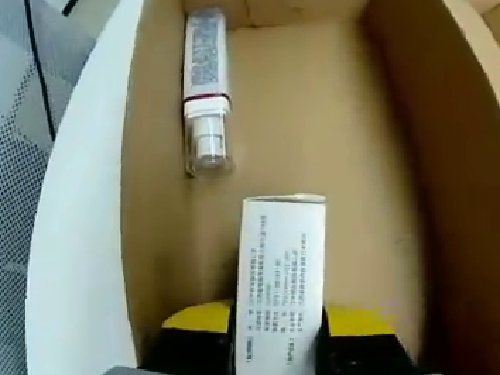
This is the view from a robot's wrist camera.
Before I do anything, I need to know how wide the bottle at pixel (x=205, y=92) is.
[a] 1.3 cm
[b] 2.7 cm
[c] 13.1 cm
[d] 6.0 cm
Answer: [b]
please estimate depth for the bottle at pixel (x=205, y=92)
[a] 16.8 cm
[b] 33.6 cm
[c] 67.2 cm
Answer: [a]
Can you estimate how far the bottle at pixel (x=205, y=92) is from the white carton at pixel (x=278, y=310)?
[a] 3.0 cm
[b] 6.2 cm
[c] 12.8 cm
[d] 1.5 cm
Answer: [c]
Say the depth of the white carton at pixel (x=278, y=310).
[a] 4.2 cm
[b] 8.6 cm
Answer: [b]
